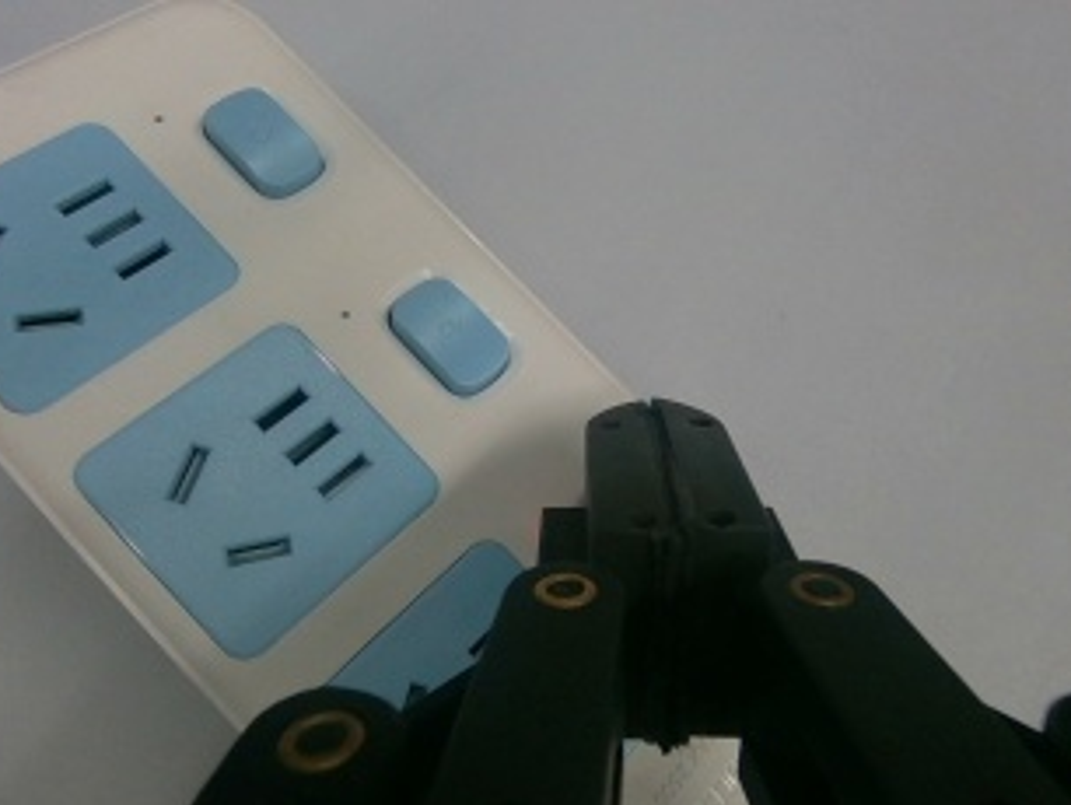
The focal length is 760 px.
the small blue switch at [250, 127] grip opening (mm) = 12
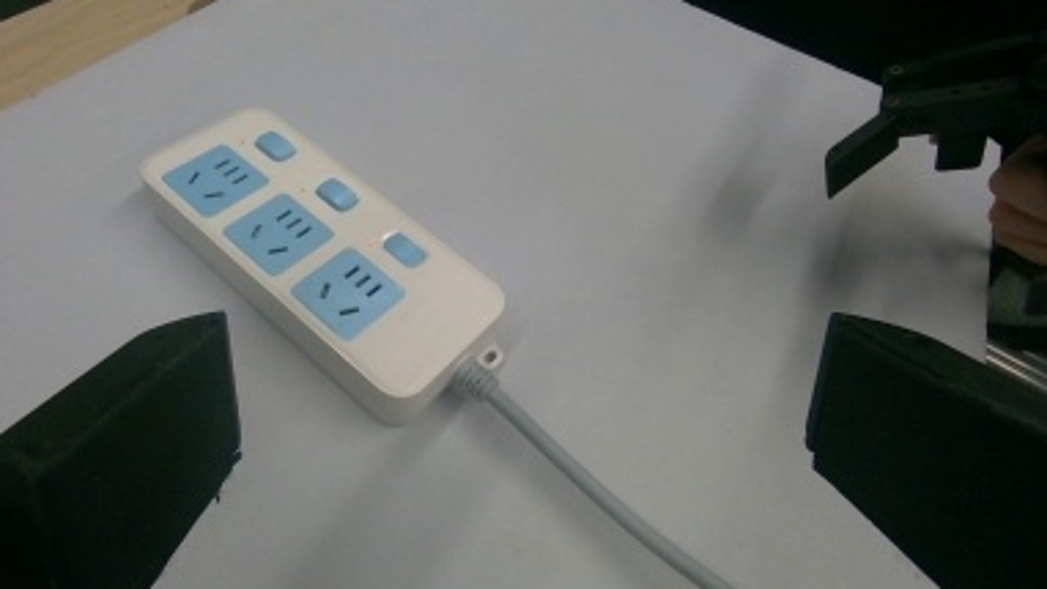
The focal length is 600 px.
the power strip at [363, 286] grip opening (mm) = 74
